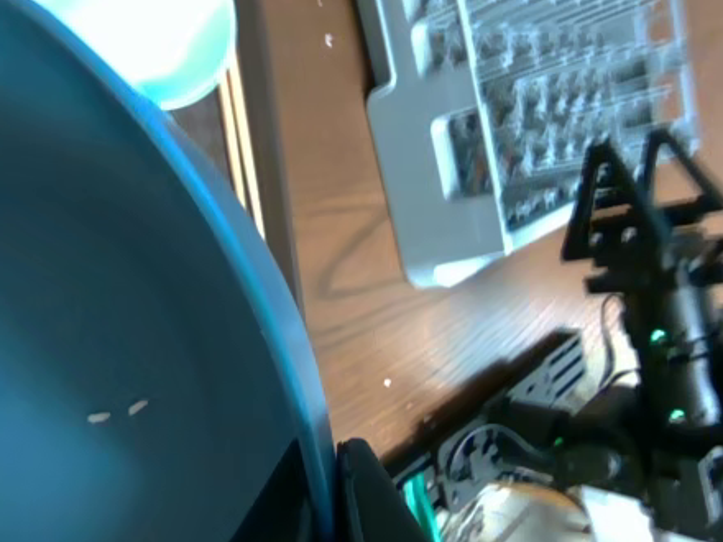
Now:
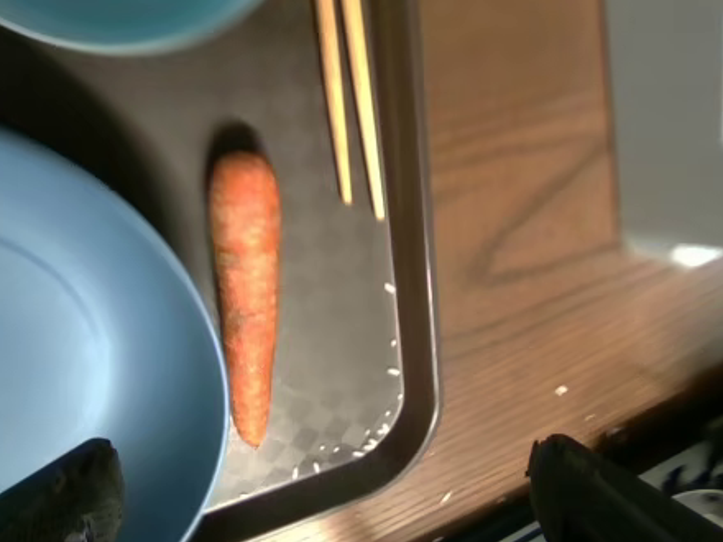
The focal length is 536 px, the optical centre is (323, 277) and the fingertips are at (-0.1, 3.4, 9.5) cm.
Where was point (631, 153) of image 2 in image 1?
[400, 213]
